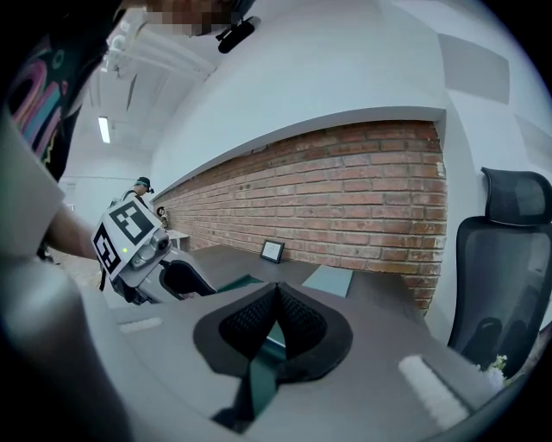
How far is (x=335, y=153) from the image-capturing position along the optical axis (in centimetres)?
54.4

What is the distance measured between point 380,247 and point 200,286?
2.070ft

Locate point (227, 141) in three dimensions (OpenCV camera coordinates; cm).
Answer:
(-34.5, -51.6, 74.9)

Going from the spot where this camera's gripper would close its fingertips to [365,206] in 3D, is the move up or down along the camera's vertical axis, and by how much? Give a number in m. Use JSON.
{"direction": "up", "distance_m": 0.106}

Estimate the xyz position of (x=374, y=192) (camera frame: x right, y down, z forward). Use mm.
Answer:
(403, -110, 470)

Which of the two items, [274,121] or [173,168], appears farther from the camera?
[173,168]

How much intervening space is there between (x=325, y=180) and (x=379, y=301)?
52.6 centimetres

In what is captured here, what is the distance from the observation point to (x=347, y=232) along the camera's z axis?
541mm

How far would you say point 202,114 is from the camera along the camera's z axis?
0.970m

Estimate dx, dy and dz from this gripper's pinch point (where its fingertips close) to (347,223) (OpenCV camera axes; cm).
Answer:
(31.0, -3.5, 43.3)

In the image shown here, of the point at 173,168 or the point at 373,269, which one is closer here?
the point at 373,269

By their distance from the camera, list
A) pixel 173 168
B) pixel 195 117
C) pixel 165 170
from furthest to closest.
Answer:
pixel 165 170 → pixel 173 168 → pixel 195 117

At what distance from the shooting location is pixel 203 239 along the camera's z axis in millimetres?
1204

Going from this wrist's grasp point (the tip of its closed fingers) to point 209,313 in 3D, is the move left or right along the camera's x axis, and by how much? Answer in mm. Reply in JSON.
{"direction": "left", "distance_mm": 28}

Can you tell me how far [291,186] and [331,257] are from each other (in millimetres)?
414

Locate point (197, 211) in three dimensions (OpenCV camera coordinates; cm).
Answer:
(-86.9, -7.6, 125.0)

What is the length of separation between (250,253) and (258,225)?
0.621 ft

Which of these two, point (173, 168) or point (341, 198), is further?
point (173, 168)

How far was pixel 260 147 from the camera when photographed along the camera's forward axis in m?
0.767

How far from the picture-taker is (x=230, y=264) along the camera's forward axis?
63.7 cm

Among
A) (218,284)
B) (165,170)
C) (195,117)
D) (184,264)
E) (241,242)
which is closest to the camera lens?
(184,264)

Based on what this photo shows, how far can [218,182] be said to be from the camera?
3.340 feet

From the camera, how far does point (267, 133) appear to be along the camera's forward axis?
58.0 centimetres

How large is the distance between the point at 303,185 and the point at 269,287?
60.8 cm

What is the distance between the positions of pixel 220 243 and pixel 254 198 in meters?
0.537

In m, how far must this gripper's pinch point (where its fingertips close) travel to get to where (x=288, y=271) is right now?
0.495

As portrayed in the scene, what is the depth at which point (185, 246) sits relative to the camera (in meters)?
1.508
